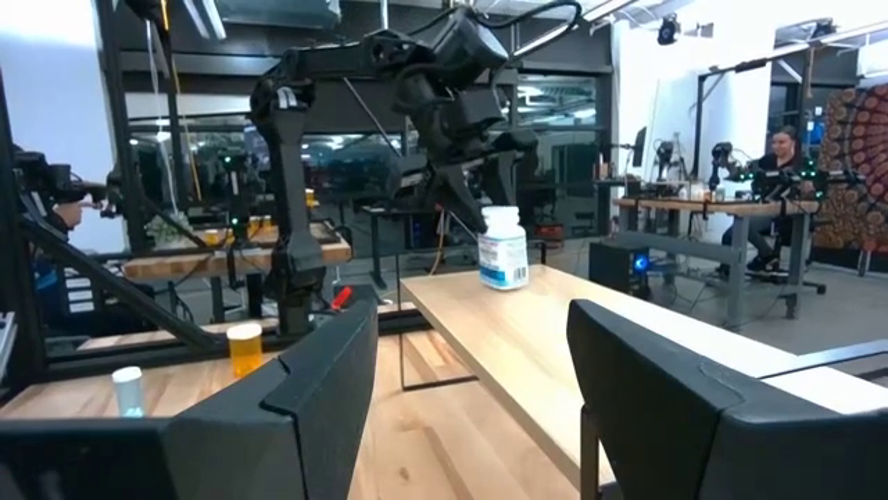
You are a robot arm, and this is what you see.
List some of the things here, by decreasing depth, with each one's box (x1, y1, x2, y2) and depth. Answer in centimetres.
- black computer monitor: [631, 126, 647, 168], 442.0 cm
- red patterned tapestry: [814, 85, 888, 260], 357.0 cm
- black computer tower: [588, 240, 649, 300], 334.9 cm
- wooden workbench: [613, 197, 819, 217], 278.5 cm
- wooden workbench: [122, 222, 352, 281], 177.7 cm
- clear bottle with white cap: [112, 367, 144, 418], 51.4 cm
- wooden workbench: [0, 332, 579, 500], 46.4 cm
- wooden workbench: [402, 265, 888, 489], 33.5 cm

